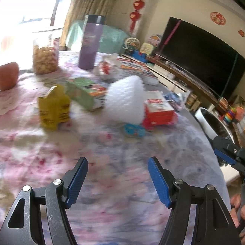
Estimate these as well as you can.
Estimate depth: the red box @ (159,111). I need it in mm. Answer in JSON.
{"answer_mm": 205}
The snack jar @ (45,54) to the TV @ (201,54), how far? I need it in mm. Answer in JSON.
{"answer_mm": 1584}
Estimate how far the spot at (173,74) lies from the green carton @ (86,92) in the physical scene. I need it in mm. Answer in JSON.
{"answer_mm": 1400}
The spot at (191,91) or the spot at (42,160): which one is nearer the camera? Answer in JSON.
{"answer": "spot at (42,160)"}
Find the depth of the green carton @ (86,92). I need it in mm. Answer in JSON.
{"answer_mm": 196}
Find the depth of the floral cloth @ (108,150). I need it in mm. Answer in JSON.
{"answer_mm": 167}
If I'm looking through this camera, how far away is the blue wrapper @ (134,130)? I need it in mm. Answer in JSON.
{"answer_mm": 200}
